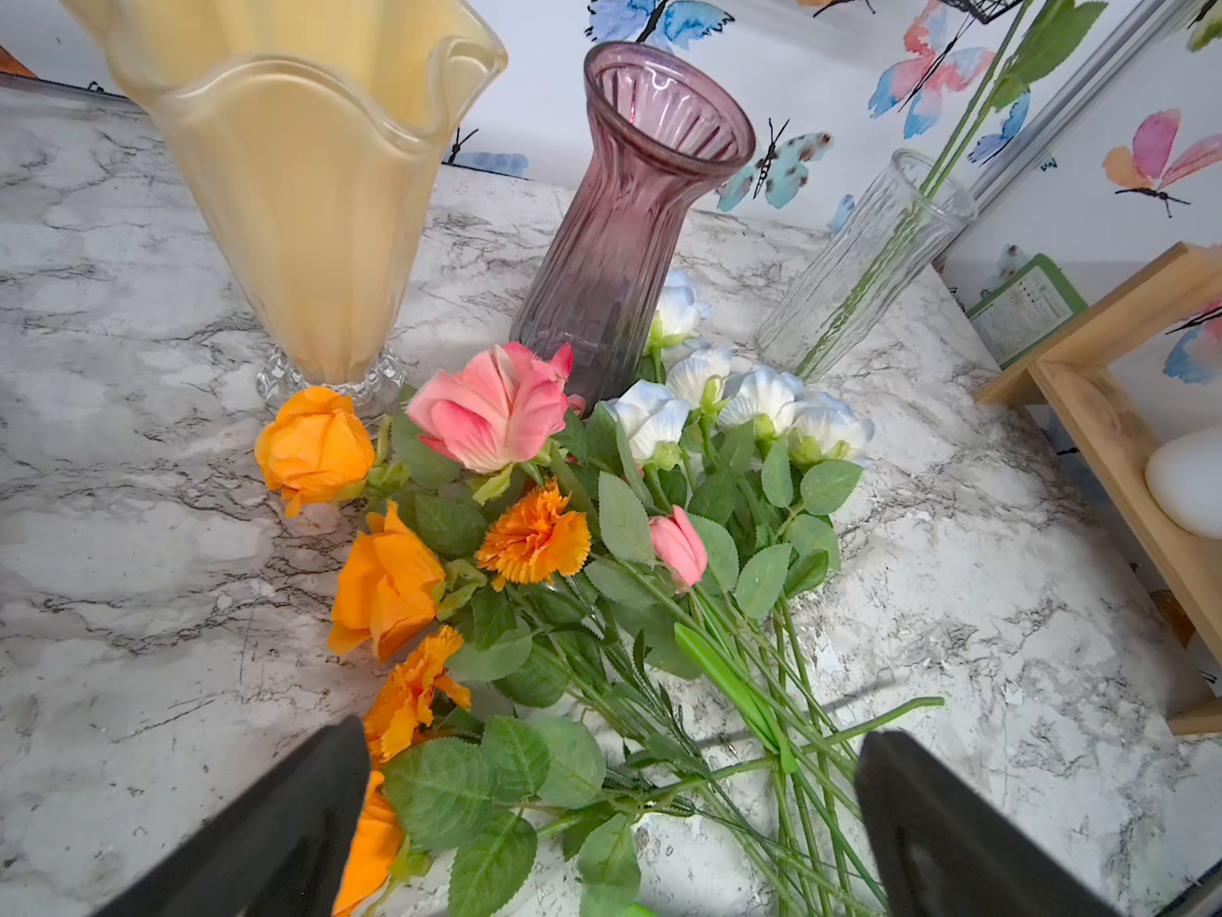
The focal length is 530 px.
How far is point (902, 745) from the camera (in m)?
0.087
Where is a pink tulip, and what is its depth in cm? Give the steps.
Location: (489, 411)
Edge pixels: (477, 355), (527, 460)
Size in pixels = √((527 - 477)² + (460 - 355)²) = 116 px
Real size ≈ 5.6 cm
Depth = focal length × real size / size in pixels = 530 × 5.6 / 116 = 25.6 cm
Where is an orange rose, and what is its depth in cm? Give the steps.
Location: (316, 454)
Edge pixels: (293, 396), (332, 501)
Size in pixels = √((332 - 293)² + (501 - 396)²) = 112 px
Real size ≈ 6.0 cm
Depth = focal length × real size / size in pixels = 530 × 6.0 / 112 = 28.4 cm
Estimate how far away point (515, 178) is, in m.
0.546
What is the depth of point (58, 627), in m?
0.258
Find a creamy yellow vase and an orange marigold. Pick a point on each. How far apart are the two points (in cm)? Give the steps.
Creamy yellow vase: at (305, 79), depth ≈ 16.7 cm
Orange marigold: at (537, 543), depth ≈ 27.0 cm
Difference across the image ≈ 16.4 cm
Depth difference = 27.0 - 16.7 = 10.3 cm
Distance = √(difference across the image² + depth difference²) = √(16.4² + 10.3²) = 19.4 cm
